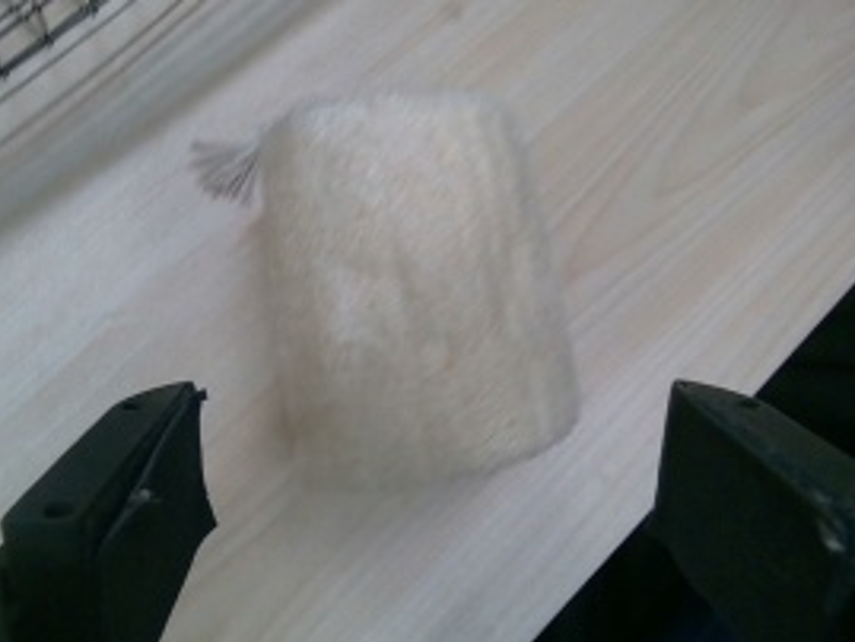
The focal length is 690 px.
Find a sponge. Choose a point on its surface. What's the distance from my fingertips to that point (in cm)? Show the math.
Where the fingertips would meet: pixel (424, 427), depth ≈ 11.4 cm
Sponge: pixel (417, 300), depth ≈ 13.1 cm
Ahead = object depth − fingertip depth = 13.1 − 11.4 = 1.7 cm
Right of the fingertips ≈ 0.0 cm
Down from the fingertips ≈ -2.3 cm
Straight-line distance = √(ahead² + right² + down²) = √(1.7² + 0.0² + (-2.3)²) = 2.9 cm
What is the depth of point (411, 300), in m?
0.131
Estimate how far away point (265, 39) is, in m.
0.183
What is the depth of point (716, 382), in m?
0.219
